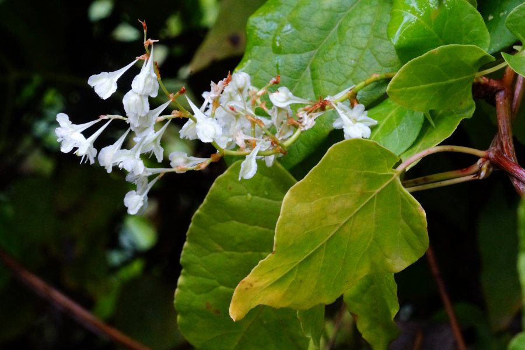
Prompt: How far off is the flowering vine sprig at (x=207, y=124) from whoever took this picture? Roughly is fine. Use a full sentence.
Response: The flowering vine sprig at (x=207, y=124) is at a depth of 18 centimetres.

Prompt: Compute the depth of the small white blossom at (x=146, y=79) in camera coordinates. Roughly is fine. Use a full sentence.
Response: The depth of the small white blossom at (x=146, y=79) is 17 centimetres.

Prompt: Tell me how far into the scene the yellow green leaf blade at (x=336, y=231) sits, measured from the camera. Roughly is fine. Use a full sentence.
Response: The yellow green leaf blade at (x=336, y=231) has a depth from the camera of 18 centimetres.

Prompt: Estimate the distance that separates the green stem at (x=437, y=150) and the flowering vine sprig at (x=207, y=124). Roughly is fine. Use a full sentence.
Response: Measured point to point, the green stem at (x=437, y=150) and the flowering vine sprig at (x=207, y=124) are 5 centimetres apart.

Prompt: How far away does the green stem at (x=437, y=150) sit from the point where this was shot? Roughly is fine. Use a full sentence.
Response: The green stem at (x=437, y=150) has a depth from the camera of 18 centimetres.

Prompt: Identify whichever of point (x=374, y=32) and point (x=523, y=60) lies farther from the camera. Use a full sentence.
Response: Of point (x=374, y=32) and point (x=523, y=60), the one sitting further away is point (x=374, y=32).

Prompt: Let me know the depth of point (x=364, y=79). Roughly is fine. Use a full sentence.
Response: Point (x=364, y=79) sits 20 centimetres from the camera.

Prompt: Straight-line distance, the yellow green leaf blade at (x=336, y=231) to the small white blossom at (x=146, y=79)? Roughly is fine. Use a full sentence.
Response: From the yellow green leaf blade at (x=336, y=231) to the small white blossom at (x=146, y=79) it is 5 centimetres.

